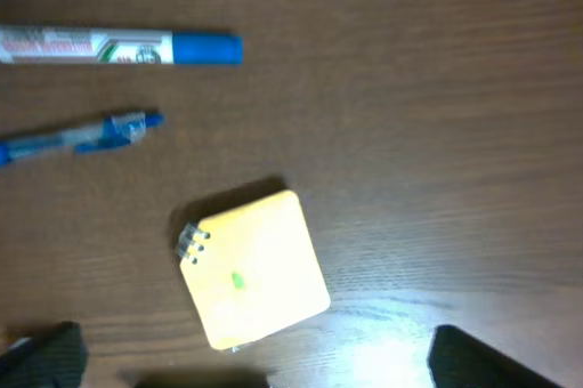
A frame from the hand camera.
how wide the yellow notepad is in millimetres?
79mm.
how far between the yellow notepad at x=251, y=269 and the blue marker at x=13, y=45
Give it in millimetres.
180mm.
